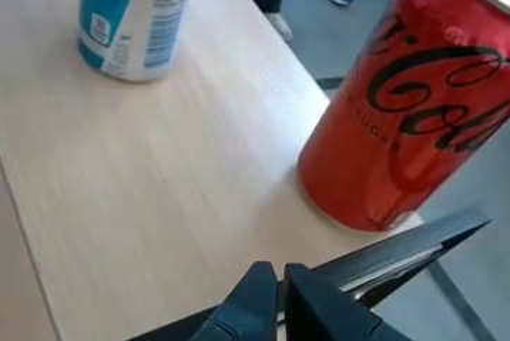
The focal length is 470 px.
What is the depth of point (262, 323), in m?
0.07
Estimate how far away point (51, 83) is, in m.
0.23
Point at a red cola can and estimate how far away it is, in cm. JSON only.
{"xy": [458, 59], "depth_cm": 15.9}
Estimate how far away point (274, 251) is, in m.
0.22
